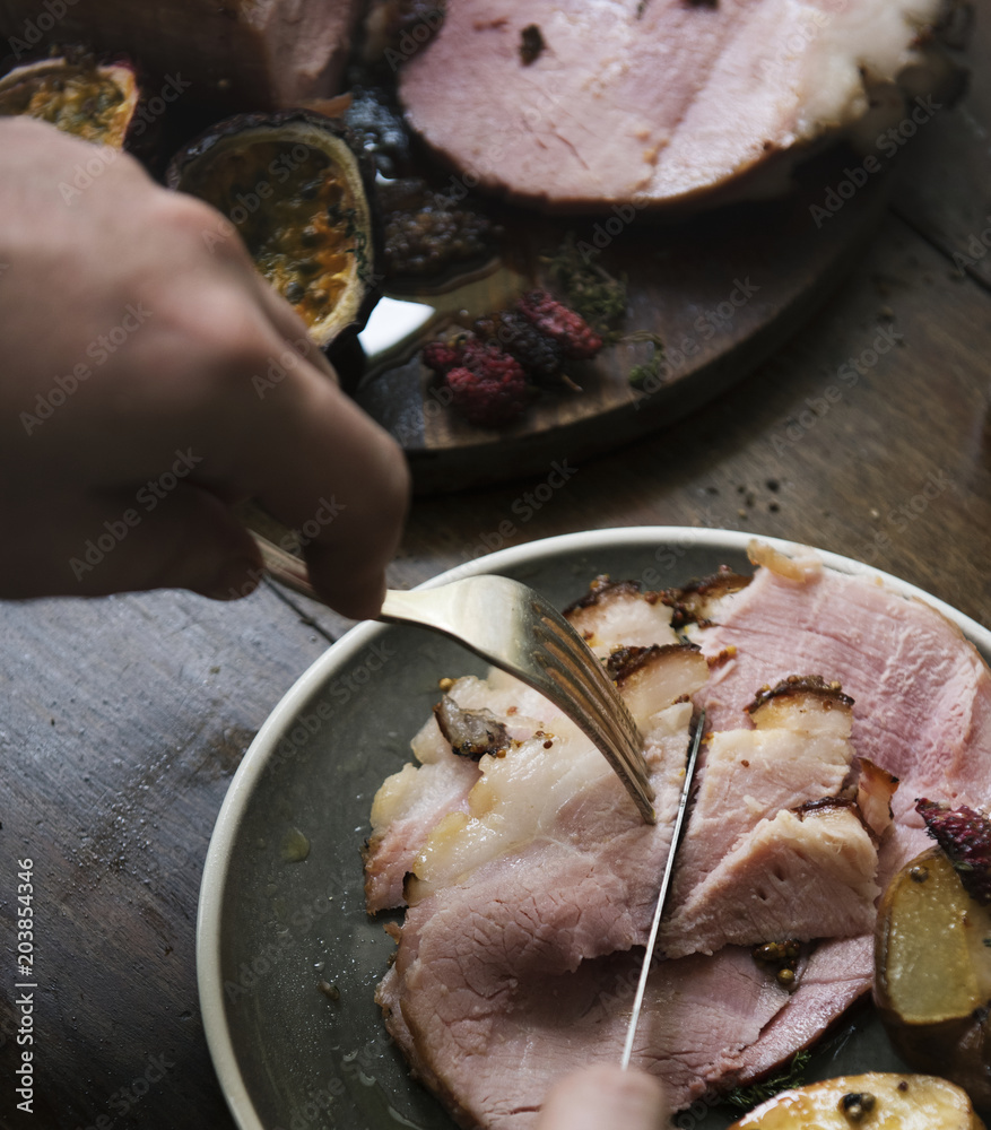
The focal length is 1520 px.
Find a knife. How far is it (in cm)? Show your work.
Position in the image: (666, 883)
Opposite edges: (625, 1069), (703, 710)
Span in pixels = √((703 - 625)² + (1069 - 710)²) = 367 px
True span ≈ 9.0 cm
Distance = focal length · true span / span in pixels = 1520 · 9.0 / 367 = 37.3 cm
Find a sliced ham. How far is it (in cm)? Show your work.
Position in the image: (762, 778)
Opposite edges: (671, 902), (843, 696)
Span in pixels = √((843 - 671)² + (902 - 696)²) = 268 px
True span ≈ 6.6 cm
Distance = focal length · true span / span in pixels = 1520 · 6.6 / 268 = 37.4 cm
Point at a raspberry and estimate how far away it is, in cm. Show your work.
Position in the image: (522, 342)
Opposite edges: (480, 318), (559, 371)
Span in pixels = √((559 - 480)² + (371 - 318)²) = 95 px
True span ≈ 2.9 cm
Distance = focal length · true span / span in pixels = 1520 · 2.9 / 95 = 46.4 cm
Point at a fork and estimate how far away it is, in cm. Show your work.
Position in the image: (516, 653)
Opposite edges: (252, 531), (642, 741)
Span in pixels = √((642 - 252)² + (741 - 531)²) = 443 px
True span ≈ 10.2 cm
Distance = focal length · true span / span in pixels = 1520 · 10.2 / 443 = 35.0 cm
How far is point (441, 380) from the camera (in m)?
0.47
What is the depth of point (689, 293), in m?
0.49
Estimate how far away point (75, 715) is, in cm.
42.1
